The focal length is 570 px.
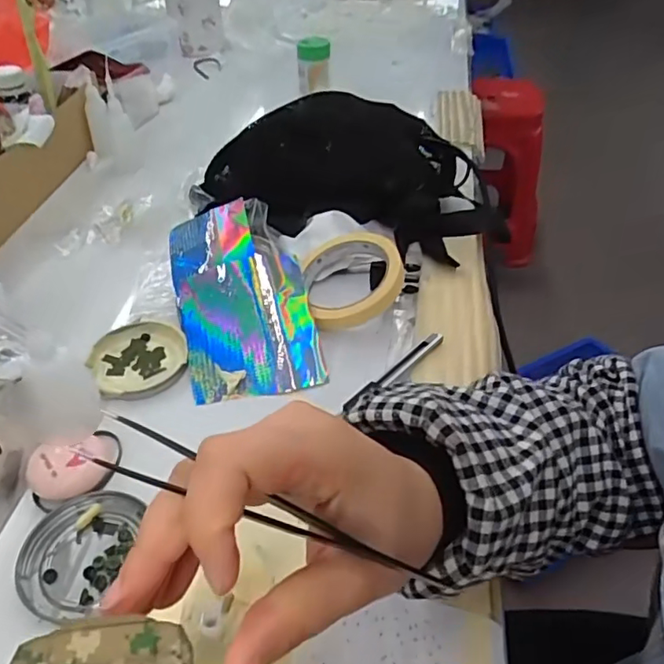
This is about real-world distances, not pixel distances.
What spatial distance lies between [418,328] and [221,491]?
1.118ft

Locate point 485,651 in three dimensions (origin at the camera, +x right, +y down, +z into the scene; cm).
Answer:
(7.9, 16.6, 29.6)

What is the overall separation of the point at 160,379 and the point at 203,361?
0.118 ft

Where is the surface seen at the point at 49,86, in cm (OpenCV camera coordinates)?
(-34.2, -29.6, 68.3)

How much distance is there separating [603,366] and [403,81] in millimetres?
900

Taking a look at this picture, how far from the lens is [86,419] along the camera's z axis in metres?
0.39

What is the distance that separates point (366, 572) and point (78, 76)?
0.76 m

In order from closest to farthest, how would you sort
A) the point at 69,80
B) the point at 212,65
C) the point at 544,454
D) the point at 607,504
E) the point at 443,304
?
the point at 544,454 < the point at 607,504 < the point at 443,304 < the point at 69,80 < the point at 212,65

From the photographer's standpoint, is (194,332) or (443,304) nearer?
(194,332)

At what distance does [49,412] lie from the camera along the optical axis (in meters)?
0.37

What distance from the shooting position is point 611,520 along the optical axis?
32.6 cm

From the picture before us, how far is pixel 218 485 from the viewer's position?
0.541 feet

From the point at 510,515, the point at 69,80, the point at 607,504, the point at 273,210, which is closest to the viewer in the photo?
the point at 510,515

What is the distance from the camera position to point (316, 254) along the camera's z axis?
0.52m

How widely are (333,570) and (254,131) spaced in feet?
1.80

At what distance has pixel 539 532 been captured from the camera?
0.27m

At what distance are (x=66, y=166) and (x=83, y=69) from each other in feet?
0.43

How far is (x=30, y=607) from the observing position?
30.1cm

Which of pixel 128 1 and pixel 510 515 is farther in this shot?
pixel 128 1

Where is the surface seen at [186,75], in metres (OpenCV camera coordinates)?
(-0.255, -0.448, 1.002)

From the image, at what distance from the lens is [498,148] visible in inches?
69.51

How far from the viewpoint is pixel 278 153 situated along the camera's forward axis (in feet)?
2.13

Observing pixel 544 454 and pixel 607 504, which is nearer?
pixel 544 454
